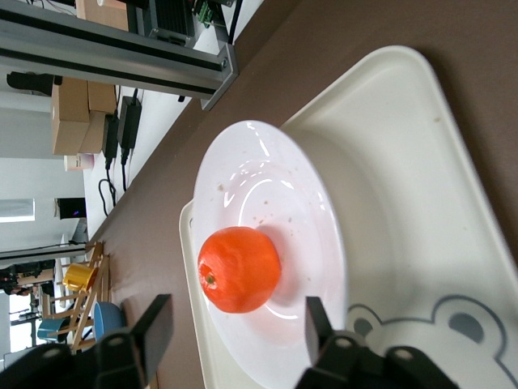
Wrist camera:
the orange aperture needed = 0.07 m
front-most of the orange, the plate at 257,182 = the orange
